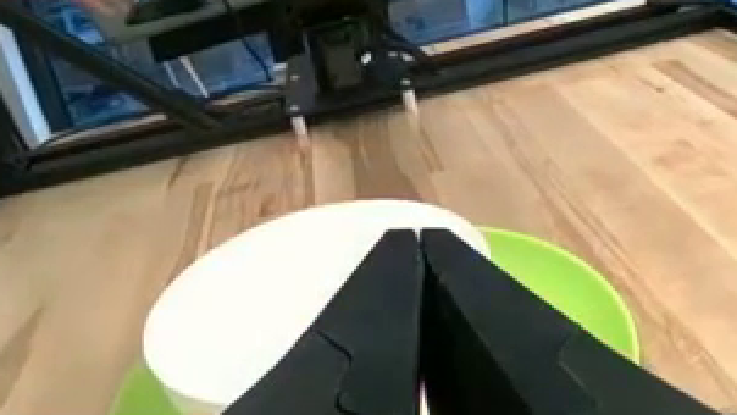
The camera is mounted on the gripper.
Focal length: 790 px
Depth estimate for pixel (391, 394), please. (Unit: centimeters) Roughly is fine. 6 cm
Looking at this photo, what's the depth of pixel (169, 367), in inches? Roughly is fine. 13 in
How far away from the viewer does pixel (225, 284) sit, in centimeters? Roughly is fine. 40 cm
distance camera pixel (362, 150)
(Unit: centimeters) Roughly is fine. 68 cm
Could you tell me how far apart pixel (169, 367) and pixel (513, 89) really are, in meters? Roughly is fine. 0.49 m
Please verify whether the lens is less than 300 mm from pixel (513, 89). no
